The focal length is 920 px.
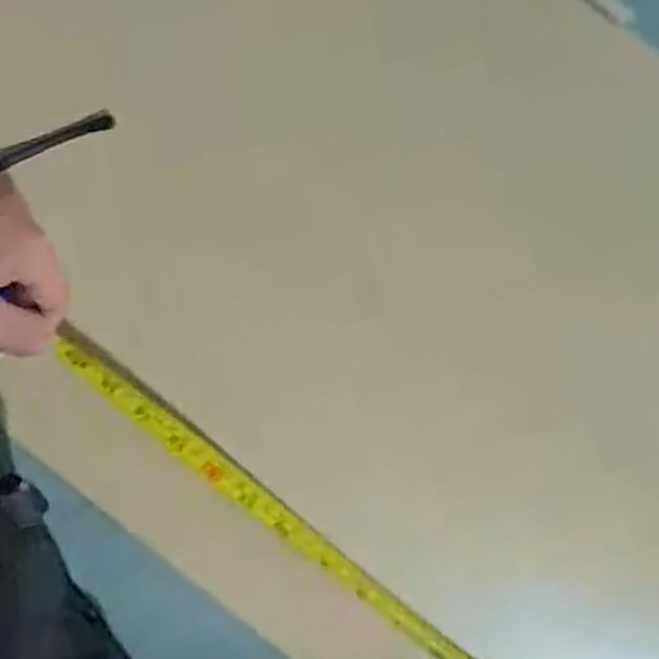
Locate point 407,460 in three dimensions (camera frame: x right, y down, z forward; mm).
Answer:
(51, 89, 681)

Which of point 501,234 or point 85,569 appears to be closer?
point 85,569

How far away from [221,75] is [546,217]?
0.238 meters

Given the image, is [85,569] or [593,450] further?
[593,450]

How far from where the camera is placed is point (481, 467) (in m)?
0.674

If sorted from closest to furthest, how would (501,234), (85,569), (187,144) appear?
(85,569)
(187,144)
(501,234)

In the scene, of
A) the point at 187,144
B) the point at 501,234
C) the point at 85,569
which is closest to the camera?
the point at 85,569

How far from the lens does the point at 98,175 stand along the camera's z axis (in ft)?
1.905

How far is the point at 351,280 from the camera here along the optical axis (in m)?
0.658

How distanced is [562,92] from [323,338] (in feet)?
0.751

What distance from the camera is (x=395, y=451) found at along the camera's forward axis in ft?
2.234

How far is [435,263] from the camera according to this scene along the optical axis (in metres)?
0.658

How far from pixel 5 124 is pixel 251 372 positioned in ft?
0.811

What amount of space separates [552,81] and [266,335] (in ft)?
0.836

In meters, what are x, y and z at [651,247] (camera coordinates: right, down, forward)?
(0.210, -0.057, 0.652)

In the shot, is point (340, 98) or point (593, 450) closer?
point (340, 98)

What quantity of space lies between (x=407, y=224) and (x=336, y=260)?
0.054 metres

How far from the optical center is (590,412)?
2.203 feet

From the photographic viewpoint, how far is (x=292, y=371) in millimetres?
675

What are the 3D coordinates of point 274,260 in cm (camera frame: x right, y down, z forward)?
(-3.8, -4.9, 64.5)

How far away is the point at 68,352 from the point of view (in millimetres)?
515

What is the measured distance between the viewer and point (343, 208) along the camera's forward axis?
63.3cm

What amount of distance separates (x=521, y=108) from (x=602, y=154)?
0.062m
